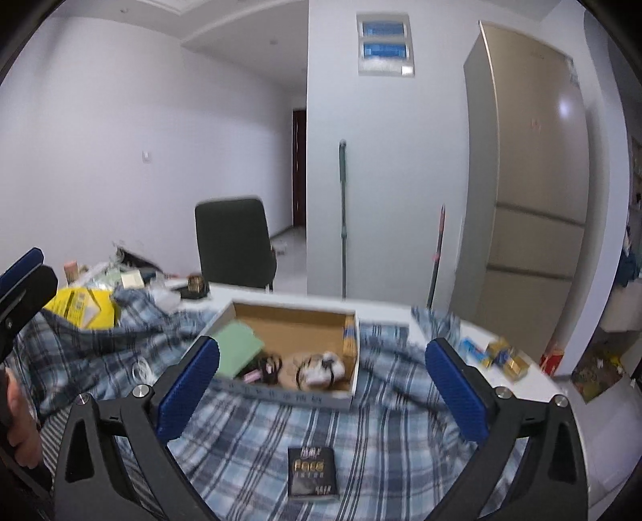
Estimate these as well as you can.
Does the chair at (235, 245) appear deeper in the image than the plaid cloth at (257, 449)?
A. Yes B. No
A.

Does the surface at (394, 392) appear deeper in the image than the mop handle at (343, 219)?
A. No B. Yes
A.

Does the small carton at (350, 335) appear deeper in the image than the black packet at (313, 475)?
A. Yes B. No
A.

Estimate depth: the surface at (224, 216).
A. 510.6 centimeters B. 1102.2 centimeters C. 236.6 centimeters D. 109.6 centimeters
D.

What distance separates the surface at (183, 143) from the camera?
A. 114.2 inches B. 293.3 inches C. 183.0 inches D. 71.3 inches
D.

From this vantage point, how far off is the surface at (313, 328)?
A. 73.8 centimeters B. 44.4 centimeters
B.

